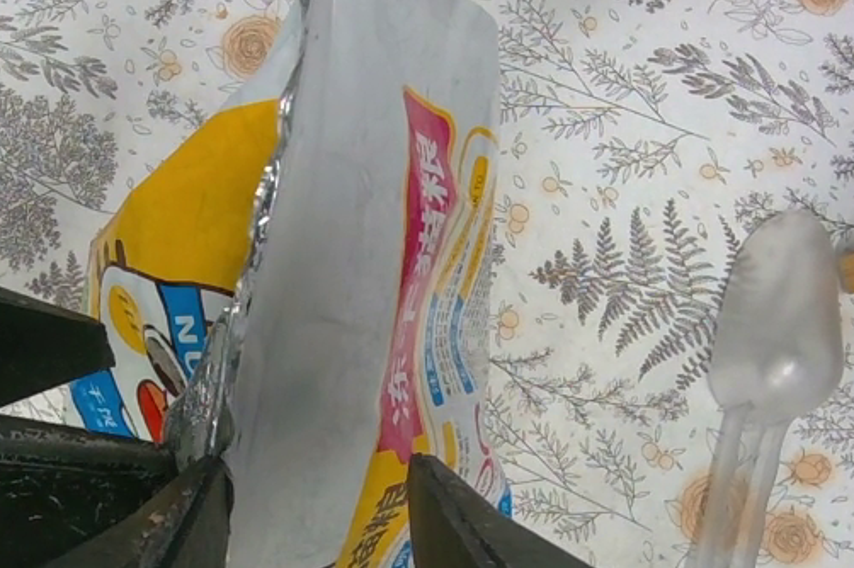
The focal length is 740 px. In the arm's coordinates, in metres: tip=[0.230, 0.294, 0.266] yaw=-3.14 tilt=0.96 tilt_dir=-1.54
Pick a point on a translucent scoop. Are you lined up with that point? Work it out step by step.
Translucent scoop: pixel (778, 356)
Where the gripper would land if it went straight down: (319, 471)
Error right in the image ≈ 0.224 m
Error up in the image ≈ 0.050 m
Image right, in the arm's axes = (cos(yaw), sin(yaw)) = (cos(-3.14), sin(-3.14)) = (-1.000, -0.002)
Image up, in the arm's axes = (-sin(yaw), cos(yaw)) = (0.002, -1.000)
Move = error right * image right + error up * image up = 0.224 * (-1.000, -0.002) + 0.050 * (0.002, -1.000) = (-0.224, -0.050) m
Target = tip + move = (0.230, 0.294) + (-0.224, -0.050) = (0.006, 0.244) m
Length of the move = sqrt((-0.224)^2 + (-0.050)^2) = 0.230 m
Lined up (within 0.02 m)? 0.230 >= 0.02, so no
